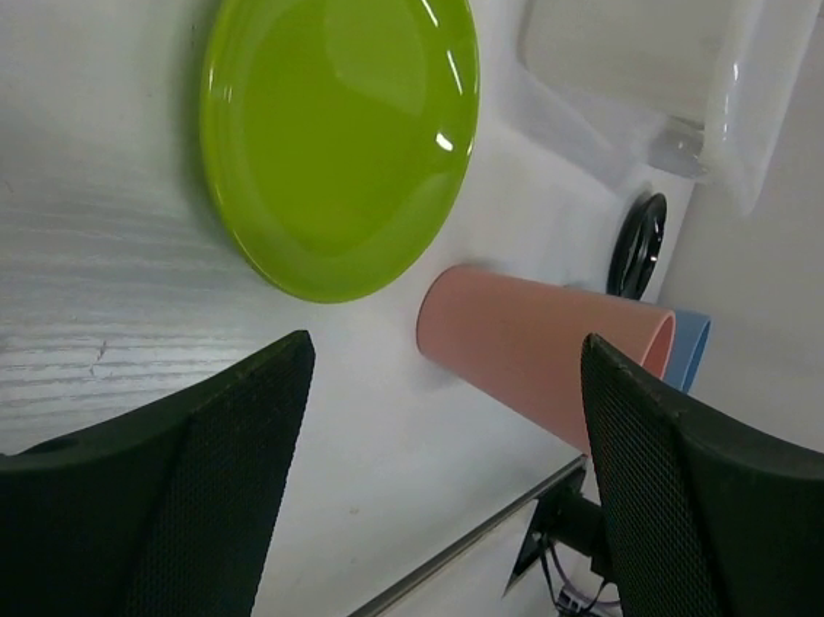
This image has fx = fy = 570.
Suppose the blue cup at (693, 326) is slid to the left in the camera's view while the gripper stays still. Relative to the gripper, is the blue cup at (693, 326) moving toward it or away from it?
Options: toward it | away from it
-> toward it
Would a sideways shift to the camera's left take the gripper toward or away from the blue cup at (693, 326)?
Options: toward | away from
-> away from
